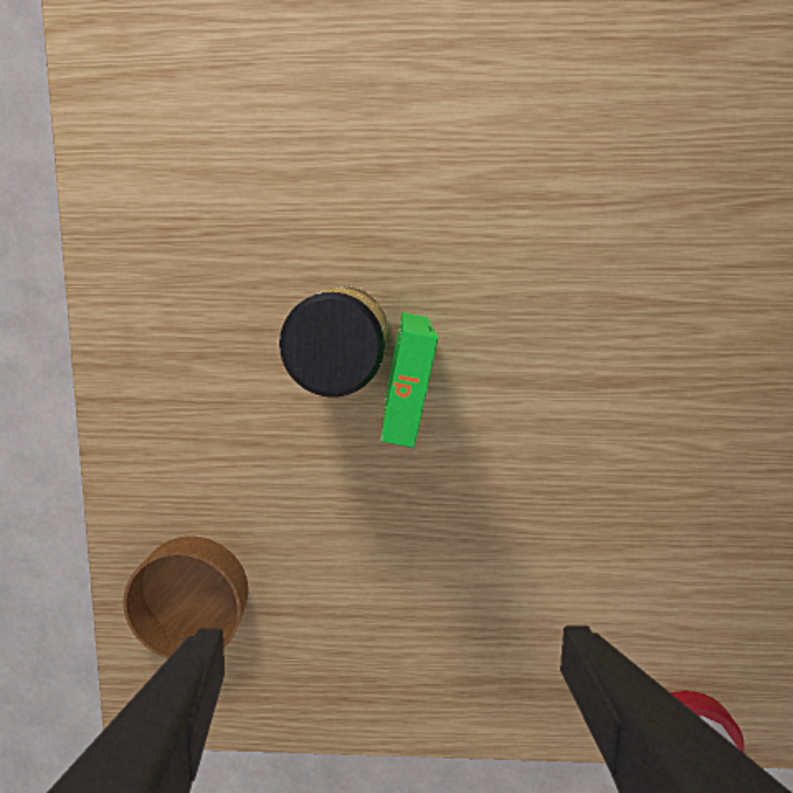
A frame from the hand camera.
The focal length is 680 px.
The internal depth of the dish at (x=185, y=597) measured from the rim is 3.3 centimetres.
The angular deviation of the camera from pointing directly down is 11°.
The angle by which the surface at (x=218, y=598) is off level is 0°.
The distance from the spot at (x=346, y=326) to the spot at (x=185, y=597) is 31.2 centimetres.
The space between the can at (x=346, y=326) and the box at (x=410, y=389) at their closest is 0.8 centimetres.
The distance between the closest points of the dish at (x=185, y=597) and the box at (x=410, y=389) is 19.0 centimetres.
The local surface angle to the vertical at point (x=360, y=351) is 90°.
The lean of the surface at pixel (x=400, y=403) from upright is 90°.
